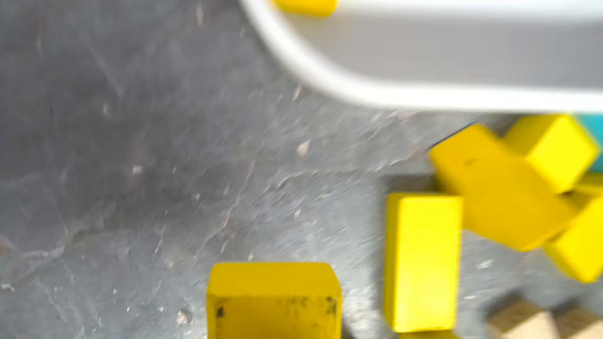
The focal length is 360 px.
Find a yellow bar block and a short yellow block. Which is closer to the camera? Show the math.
Yellow bar block: at (273, 304), depth ≈ 8.0 cm
Short yellow block: at (550, 141), depth ≈ 15.7 cm
Compare the depths: 8.0 < 15.7
Closer to the camera: yellow bar block
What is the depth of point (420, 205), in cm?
16.3
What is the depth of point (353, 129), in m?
0.17
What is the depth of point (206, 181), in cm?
16.5
